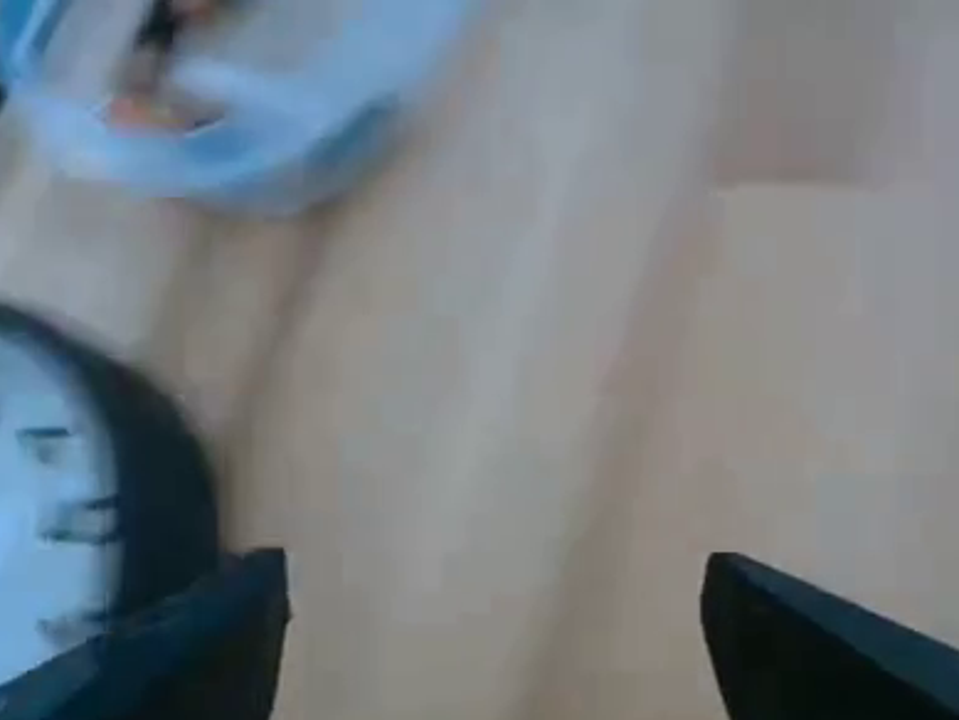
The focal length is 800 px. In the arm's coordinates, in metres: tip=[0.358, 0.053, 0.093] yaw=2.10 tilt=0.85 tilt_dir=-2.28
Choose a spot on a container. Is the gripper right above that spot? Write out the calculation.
Container: at (225, 99)
Going straight down, the gripper lands at: (608, 688)
Error right in the image: about -0.118 m
Error up in the image: about 0.220 m
Image right, in the arm's axes = (cos(yaw), sin(yaw)) = (cos(2.10), sin(2.10)) = (-0.505, 0.863)
Image up, in the arm's axes = (-sin(yaw), cos(yaw)) = (-0.863, -0.505)
Move = error right * image right + error up * image up = -0.118 * (-0.505, 0.863) + 0.220 * (-0.863, -0.505) = (-0.130, -0.213) m
Target = tip + move = (0.358, 0.053) + (-0.130, -0.213) = (0.228, -0.160) m
Length of the move = sqrt((-0.130)^2 + (-0.213)^2) = 0.250 m
Lined up (within 0.02 m)? 0.250 >= 0.02, so no
